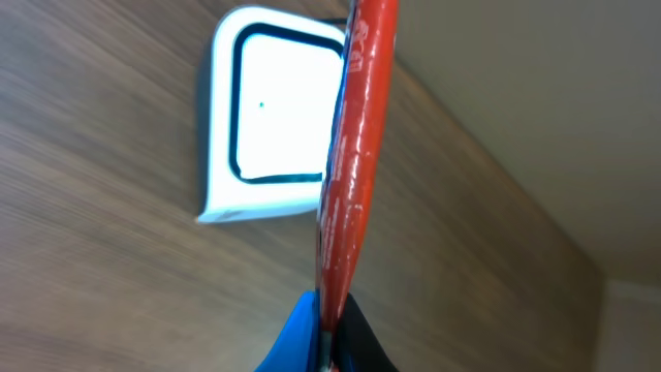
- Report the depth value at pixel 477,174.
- 41.7 centimeters
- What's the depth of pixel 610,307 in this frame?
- 58.5 centimeters
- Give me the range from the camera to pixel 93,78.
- 20.5 centimeters
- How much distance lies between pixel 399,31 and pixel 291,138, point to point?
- 19.6 centimeters
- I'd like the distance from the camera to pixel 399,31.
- 32.1 centimeters
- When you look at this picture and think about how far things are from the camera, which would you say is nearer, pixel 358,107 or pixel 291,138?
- Pixel 358,107
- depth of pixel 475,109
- 37.3 centimeters
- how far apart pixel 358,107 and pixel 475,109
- 34.3 centimeters
